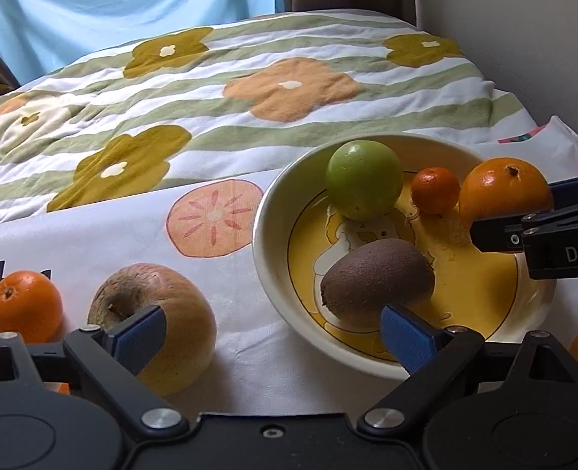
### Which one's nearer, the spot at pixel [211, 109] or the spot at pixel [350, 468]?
spot at pixel [350, 468]

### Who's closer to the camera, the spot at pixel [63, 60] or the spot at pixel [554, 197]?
spot at pixel [554, 197]

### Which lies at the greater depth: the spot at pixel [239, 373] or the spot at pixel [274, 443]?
spot at pixel [239, 373]

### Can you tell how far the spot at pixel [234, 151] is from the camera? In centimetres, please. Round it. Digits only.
63

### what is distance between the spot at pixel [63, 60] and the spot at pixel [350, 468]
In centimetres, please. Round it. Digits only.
172

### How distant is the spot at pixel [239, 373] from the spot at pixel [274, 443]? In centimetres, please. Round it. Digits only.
16

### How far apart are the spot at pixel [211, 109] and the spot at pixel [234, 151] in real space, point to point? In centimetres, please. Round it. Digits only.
17

